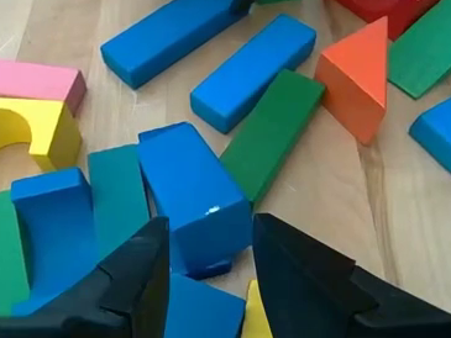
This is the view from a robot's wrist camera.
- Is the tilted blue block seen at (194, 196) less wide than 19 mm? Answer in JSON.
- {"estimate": false}
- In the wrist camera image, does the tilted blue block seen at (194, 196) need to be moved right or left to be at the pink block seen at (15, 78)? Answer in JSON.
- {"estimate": "left"}
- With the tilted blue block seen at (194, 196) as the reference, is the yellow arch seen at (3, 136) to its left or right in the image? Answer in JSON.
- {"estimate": "left"}
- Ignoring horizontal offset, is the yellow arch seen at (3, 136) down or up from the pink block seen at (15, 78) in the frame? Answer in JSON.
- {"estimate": "down"}
